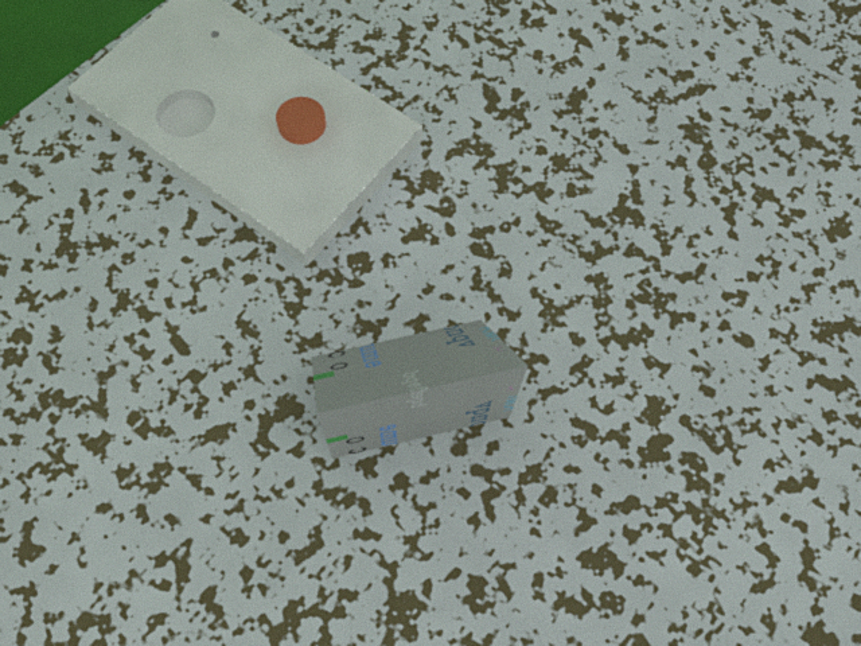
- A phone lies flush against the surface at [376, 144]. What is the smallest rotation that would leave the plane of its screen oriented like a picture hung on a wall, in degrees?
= 90
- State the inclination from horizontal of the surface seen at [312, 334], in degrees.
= 0
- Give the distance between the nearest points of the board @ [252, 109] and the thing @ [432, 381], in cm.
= 5.5
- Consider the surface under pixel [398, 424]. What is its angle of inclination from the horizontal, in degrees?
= 90
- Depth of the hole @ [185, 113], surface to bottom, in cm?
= 0.8
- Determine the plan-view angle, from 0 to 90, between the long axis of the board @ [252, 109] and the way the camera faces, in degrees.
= 56
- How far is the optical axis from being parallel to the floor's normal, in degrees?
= 24
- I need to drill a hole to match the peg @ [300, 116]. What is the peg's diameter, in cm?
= 2.9
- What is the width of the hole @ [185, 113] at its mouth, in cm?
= 3.5
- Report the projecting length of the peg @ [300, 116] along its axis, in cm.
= 0.8
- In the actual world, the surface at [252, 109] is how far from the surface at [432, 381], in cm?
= 22.5
